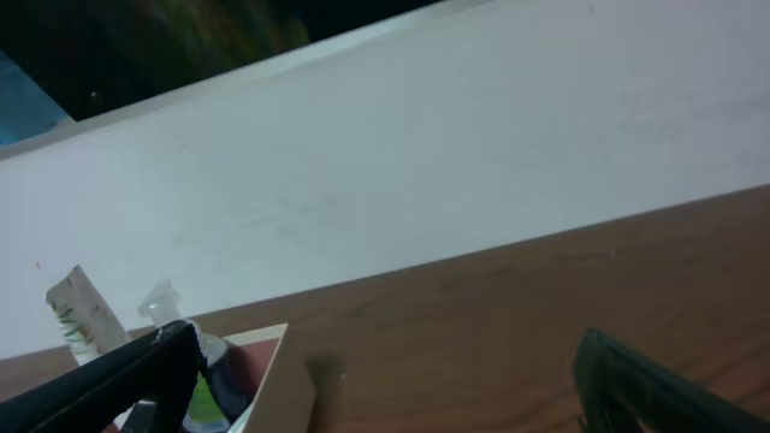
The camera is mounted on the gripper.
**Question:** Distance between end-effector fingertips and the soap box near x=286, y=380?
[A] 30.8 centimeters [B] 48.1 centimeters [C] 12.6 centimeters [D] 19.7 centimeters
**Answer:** [A]

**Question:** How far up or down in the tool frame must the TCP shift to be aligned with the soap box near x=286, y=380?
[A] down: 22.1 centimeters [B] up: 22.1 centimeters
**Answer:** [A]

